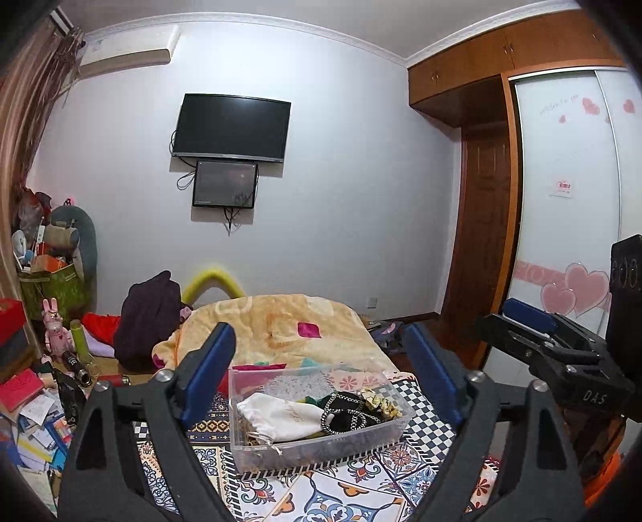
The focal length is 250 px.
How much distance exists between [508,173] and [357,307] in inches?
70.26

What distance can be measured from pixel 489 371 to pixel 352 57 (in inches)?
100.48

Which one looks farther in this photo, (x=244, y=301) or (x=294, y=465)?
(x=244, y=301)

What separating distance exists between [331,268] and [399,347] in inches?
31.63

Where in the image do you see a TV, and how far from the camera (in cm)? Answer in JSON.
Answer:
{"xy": [231, 129], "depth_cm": 132.1}

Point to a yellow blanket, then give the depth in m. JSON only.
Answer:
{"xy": [281, 325], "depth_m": 0.865}

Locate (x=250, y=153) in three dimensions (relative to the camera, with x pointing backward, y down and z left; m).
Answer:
(-1.401, -0.663, 0.447)

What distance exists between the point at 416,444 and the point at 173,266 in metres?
1.62

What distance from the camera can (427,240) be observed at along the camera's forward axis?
7.165 ft

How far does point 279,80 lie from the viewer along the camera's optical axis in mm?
1402

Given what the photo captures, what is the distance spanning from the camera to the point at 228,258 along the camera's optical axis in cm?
156.5

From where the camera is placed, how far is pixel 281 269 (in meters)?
1.72

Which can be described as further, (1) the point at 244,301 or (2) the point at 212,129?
(2) the point at 212,129

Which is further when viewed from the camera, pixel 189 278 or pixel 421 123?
pixel 421 123

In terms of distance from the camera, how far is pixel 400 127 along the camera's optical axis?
1.83m

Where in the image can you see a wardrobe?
(562, 201)

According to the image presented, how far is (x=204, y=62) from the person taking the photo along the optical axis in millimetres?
1168

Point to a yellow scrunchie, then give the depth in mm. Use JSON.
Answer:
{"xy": [381, 406], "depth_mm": 308}

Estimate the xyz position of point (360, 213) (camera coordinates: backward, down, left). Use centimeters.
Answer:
(-185.9, -35.1, -30.1)

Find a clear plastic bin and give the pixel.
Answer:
(321, 448)

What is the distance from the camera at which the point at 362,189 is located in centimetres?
181.7

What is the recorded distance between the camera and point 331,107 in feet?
5.21

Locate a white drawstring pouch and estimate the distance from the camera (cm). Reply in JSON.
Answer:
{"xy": [281, 416], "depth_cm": 28.2}
